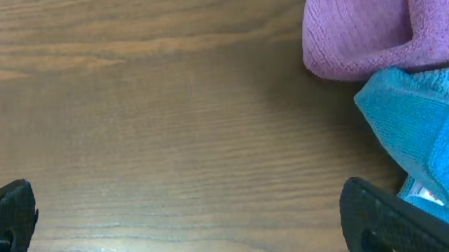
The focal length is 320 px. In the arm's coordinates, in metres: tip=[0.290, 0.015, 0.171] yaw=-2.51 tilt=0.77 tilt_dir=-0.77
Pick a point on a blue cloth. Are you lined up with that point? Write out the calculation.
Blue cloth: at (429, 109)
Where the gripper would land if it went straight down: (218, 198)
Offset right in the picture ≈ 0.137 m
Offset up in the picture ≈ 0.053 m
Picture right, in the arm's axes = (cos(yaw), sin(yaw)) = (cos(-2.51), sin(-2.51)) = (-0.807, -0.590)
Picture up, in the arm's axes = (-sin(yaw), cos(yaw)) = (0.590, -0.807)
Move = offset right × picture right + offset up × picture up = 0.137 × (-0.807, -0.590) + 0.053 × (0.590, -0.807) = (-0.079, -0.124) m
New position = tip + move = (0.290, 0.015) + (-0.079, -0.124) = (0.211, -0.109) m
Length of the move = √((-0.079)² + (-0.124)²) = 0.147 m
Lined up (within 0.02 m)? 0.147 ≥ 0.02, so no
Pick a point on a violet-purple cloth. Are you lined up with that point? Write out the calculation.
Violet-purple cloth: at (400, 11)
Where the gripper would land if it went straight down: (218, 198)
Offset right in the picture ≈ 0.159 m
Offset up in the picture ≈ 0.150 m
Picture right, in the arm's axes = (cos(yaw), sin(yaw)) = (cos(-2.51), sin(-2.51)) = (-0.807, -0.590)
Picture up, in the arm's axes = (-sin(yaw), cos(yaw)) = (0.590, -0.807)
Move = offset right × picture right + offset up × picture up = 0.159 × (-0.807, -0.590) + 0.150 × (0.590, -0.807) = (-0.040, -0.215) m
New position = tip + move = (0.290, 0.015) + (-0.040, -0.215) = (0.250, -0.200) m
Length of the move = √((-0.040)² + (-0.215)²) = 0.219 m
Lined up (within 0.02 m)? 0.219 ≥ 0.02, so no
